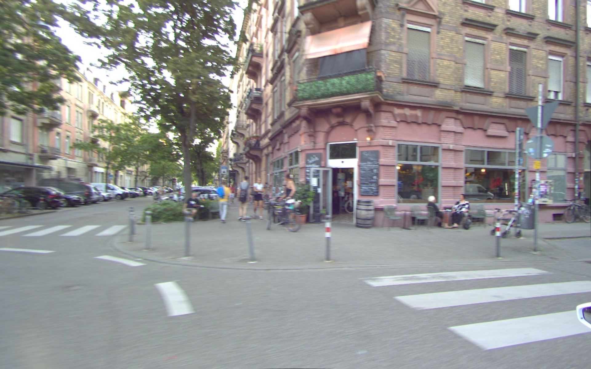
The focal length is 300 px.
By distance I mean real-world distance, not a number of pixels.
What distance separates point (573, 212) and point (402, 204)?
9.24 m

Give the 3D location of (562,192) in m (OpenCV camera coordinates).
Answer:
(12.43, 0.26, 14.22)

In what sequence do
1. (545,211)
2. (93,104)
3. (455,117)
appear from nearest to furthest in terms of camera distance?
(455,117), (545,211), (93,104)

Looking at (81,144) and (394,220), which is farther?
(81,144)

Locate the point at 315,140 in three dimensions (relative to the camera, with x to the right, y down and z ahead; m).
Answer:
(0.74, -1.77, 12.24)

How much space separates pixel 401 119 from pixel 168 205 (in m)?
10.9

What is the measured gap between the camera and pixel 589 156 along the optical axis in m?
15.4

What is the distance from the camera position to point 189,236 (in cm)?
887

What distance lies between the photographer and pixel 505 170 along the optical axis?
14341mm

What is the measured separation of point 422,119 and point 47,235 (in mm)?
13273

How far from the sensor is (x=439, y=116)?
1184 cm

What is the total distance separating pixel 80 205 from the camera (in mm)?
22262

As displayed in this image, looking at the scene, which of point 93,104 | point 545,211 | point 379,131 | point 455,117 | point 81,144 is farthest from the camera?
point 93,104

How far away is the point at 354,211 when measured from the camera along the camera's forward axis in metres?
10.8

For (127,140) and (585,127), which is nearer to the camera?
(585,127)

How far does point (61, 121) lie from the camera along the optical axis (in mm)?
32195

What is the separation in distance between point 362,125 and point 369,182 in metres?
2.05

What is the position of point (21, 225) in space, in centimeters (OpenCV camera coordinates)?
(-1016, 137, 1115)

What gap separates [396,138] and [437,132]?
1.92 m

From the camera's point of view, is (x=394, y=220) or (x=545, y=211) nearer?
(x=394, y=220)

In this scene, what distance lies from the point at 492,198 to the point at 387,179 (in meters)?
5.44

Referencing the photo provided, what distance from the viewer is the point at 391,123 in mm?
11202

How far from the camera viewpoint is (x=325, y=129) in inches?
479
